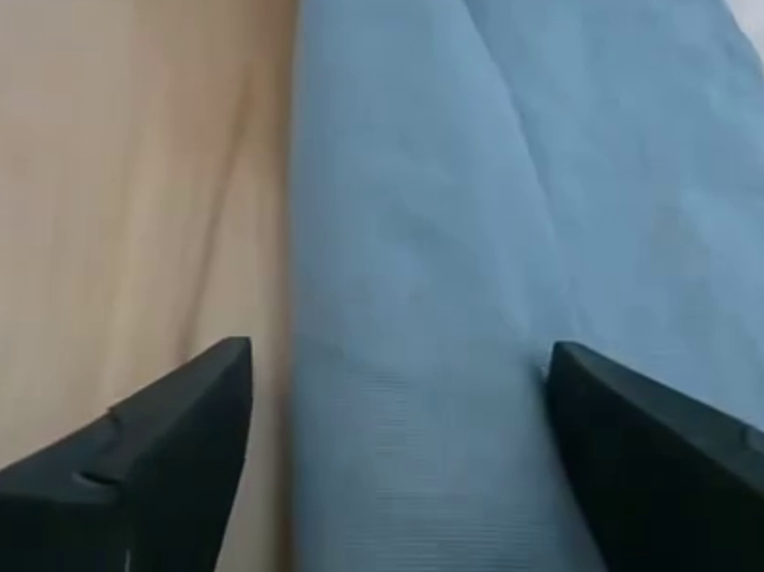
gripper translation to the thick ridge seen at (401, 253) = 0.0 centimetres left, 1.6 centimetres up, 1.1 centimetres forward
